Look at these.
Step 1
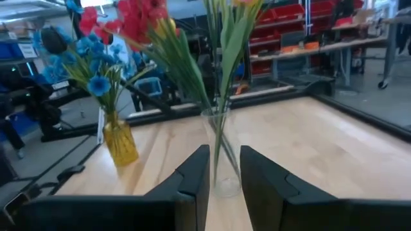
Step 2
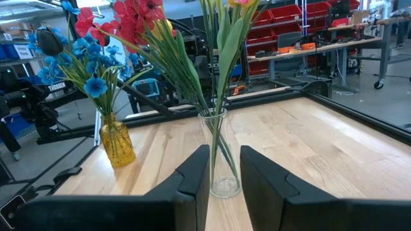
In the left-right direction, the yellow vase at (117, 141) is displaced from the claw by 22.1 centimetres left.
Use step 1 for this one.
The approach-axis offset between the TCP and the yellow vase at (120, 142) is 33.9 centimetres.
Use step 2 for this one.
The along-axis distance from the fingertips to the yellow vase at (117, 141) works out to 33.7 centimetres.
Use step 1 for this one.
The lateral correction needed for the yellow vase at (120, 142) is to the left.
